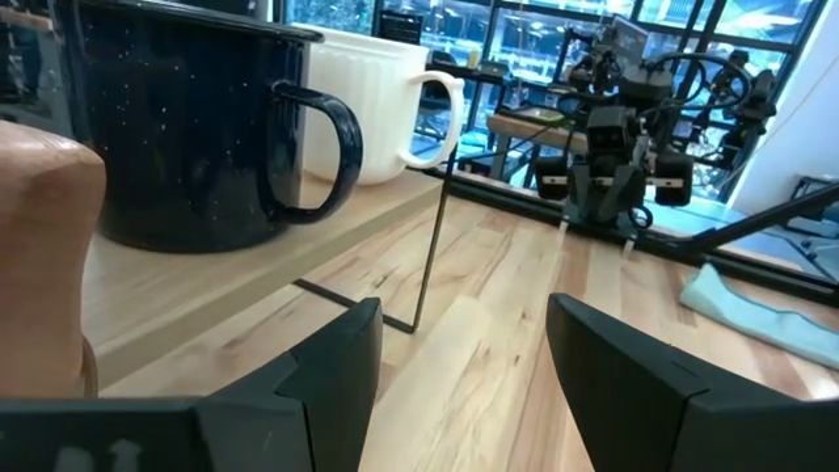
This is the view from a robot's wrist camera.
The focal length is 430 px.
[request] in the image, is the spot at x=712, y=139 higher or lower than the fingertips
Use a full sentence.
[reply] In the image, the spot at x=712, y=139 appears higher than the fingertips.
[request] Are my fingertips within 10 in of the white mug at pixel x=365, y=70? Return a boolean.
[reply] true
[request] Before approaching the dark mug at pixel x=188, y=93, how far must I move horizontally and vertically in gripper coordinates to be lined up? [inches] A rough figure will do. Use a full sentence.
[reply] It's 4 in to the left and 2 in up in the gripper's frame.
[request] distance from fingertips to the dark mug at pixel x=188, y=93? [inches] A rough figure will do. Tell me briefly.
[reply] approx 5 in
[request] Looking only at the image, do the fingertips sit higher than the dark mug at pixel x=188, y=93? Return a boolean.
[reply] False.
